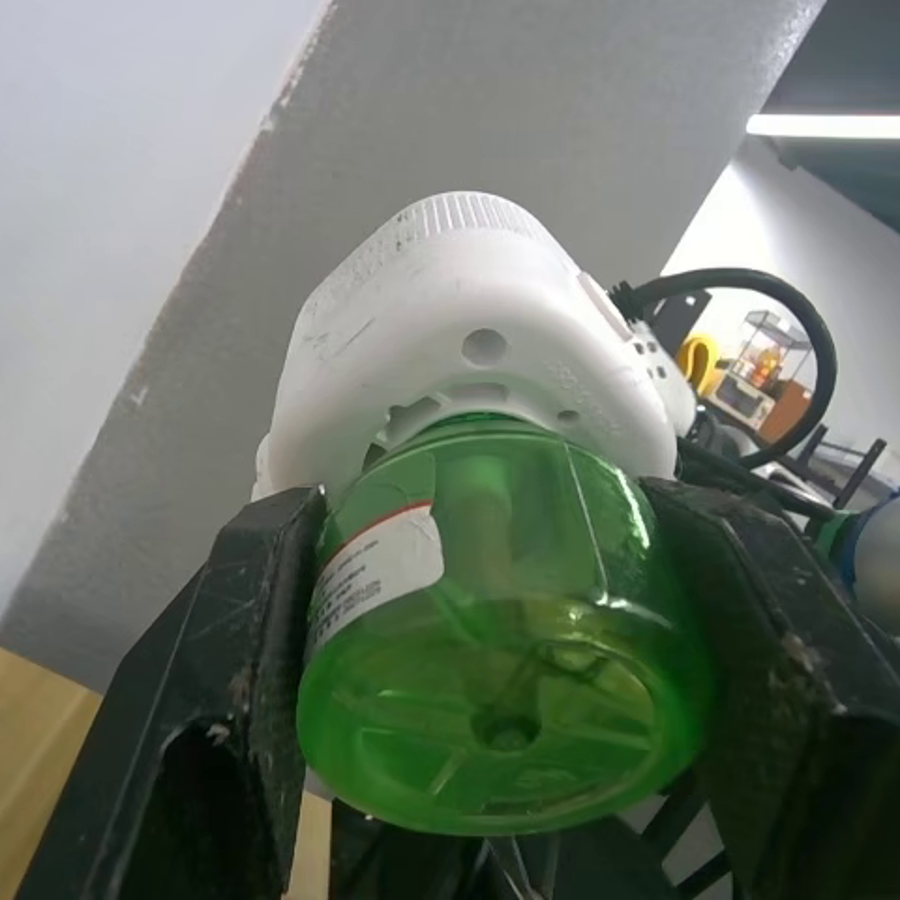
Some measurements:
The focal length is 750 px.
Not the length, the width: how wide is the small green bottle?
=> 3.9 centimeters.
